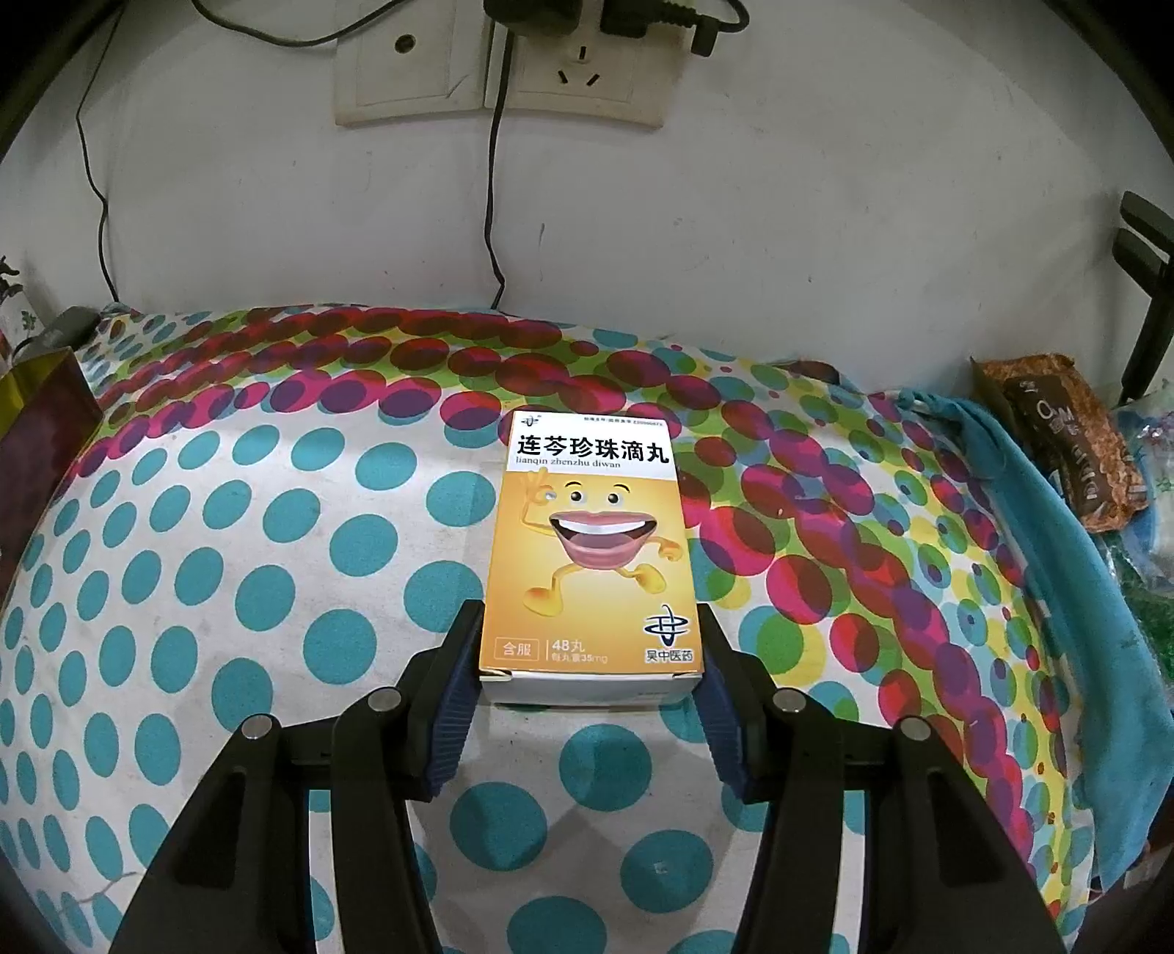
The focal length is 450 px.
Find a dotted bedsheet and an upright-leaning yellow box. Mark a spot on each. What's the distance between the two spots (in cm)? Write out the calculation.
Dotted bedsheet: pixel (271, 521), depth: about 13.7 cm
Upright-leaning yellow box: pixel (588, 594), depth: about 10.5 cm
Offset across the image: about 11.7 cm
Depth offset = 13.7 - 10.5 = 3.2 cm
Straight-line distance = sqrt(offset across the image^2 + depth offset^2) = sqrt(11.7^2 + 3.2^2) = 12.1 cm
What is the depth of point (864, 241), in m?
0.180
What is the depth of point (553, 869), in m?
0.084
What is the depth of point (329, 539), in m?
0.136
